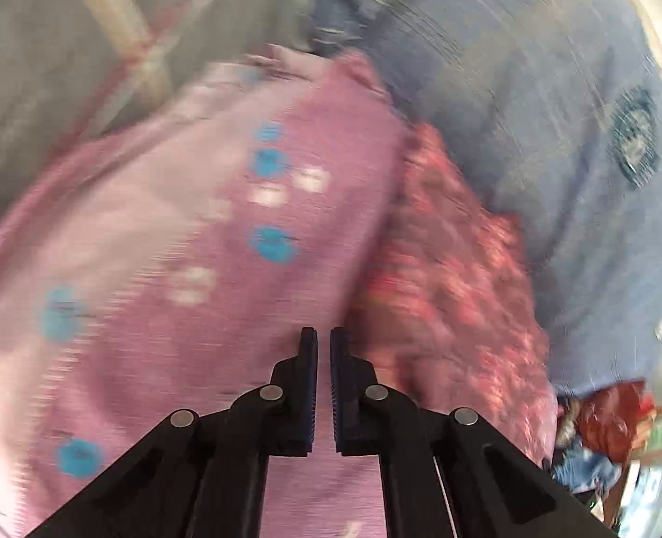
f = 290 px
the spot at (x=415, y=417)-the spot at (x=128, y=251) closer to camera: spot at (x=415, y=417)
the spot at (x=502, y=206) vs the spot at (x=302, y=342) nearer: spot at (x=302, y=342)
line length the spot at (x=248, y=114) to the spot at (x=415, y=417) (meters): 0.19
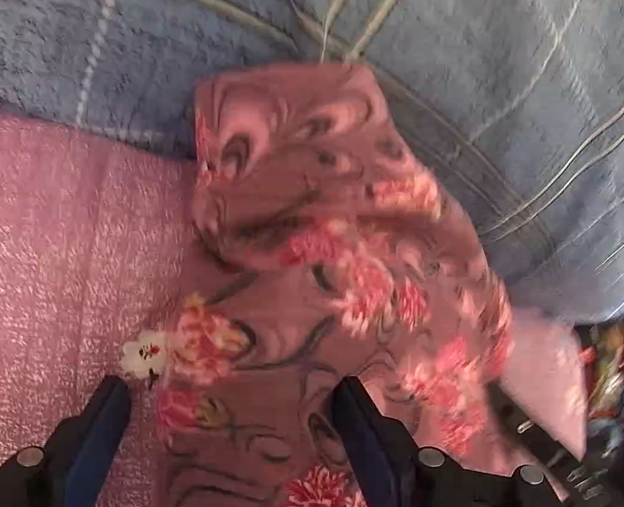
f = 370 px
the spot at (x=55, y=208)-the spot at (x=46, y=452) closer to camera: spot at (x=46, y=452)
line length the spot at (x=55, y=208) to the spot at (x=54, y=327) (meters): 0.04
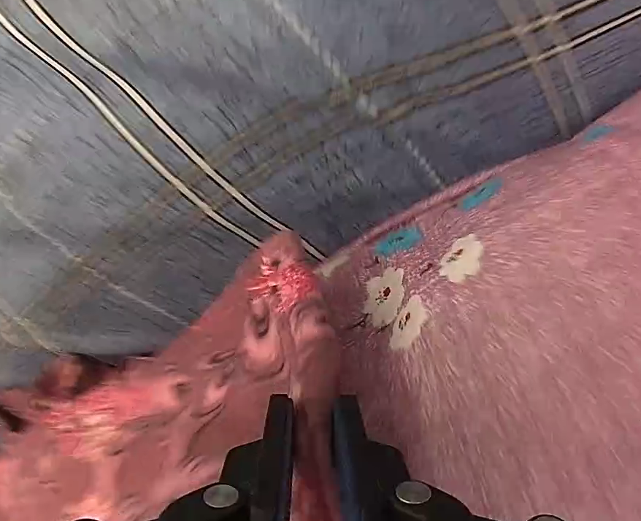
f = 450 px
the spot at (x=627, y=201)-the spot at (x=603, y=433) closer to camera: spot at (x=603, y=433)
line length the spot at (x=98, y=276) to the spot at (x=627, y=201) (meters): 0.22
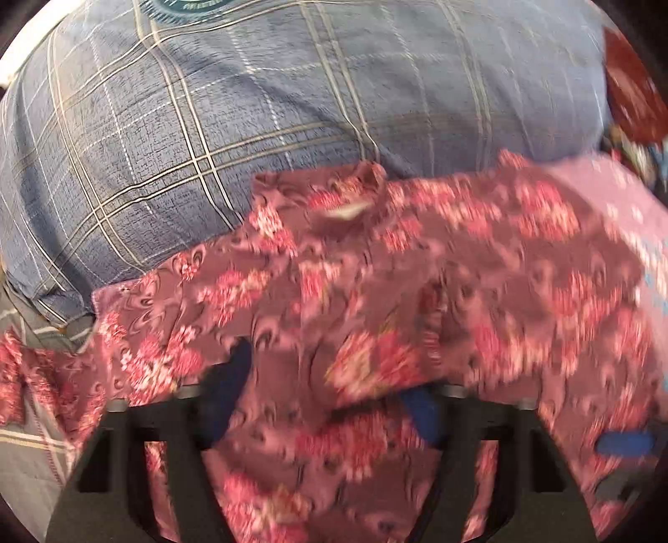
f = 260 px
the spot at (x=110, y=280)-the spot at (x=184, y=420) closer to camera: spot at (x=184, y=420)
line length the spot at (x=339, y=165) to the spot at (x=263, y=482) (meters): 0.25
